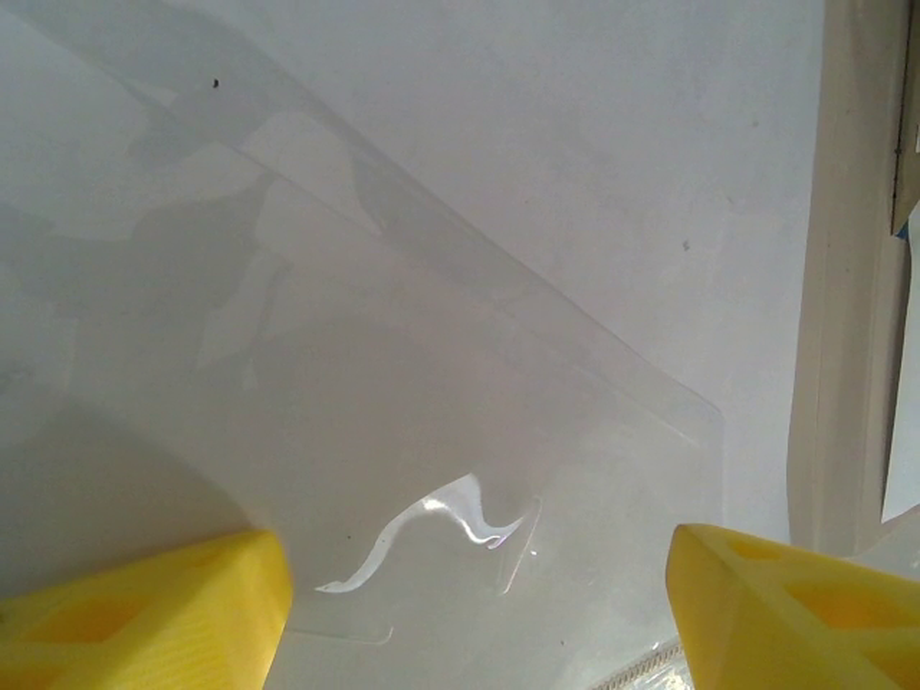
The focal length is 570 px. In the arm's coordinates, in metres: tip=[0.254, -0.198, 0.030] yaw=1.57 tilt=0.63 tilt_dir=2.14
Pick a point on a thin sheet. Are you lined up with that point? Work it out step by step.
Thin sheet: pixel (431, 360)
Spot straight below the gripper: (427, 520)
Error right in the image ≈ 0.001 m
Error up in the image ≈ 0.031 m
Image right, in the arm's axes = (cos(yaw), sin(yaw)) = (cos(1.57), sin(1.57)) = (0.001, 1.000)
Image up, in the arm's axes = (-sin(yaw), cos(yaw)) = (-1.000, 0.001)
Move = error right × image right + error up × image up = 0.001 × (0.001, 1.000) + 0.031 × (-1.000, 0.001) = (-0.031, 0.001) m
Goal = tip + move = (0.254, -0.198) + (-0.031, 0.001) = (0.223, -0.197) m
Length of the move = √((-0.031)² + 0.001²) = 0.031 m
Lined up (within 0.02 m)? 0.031 ≥ 0.02, so no
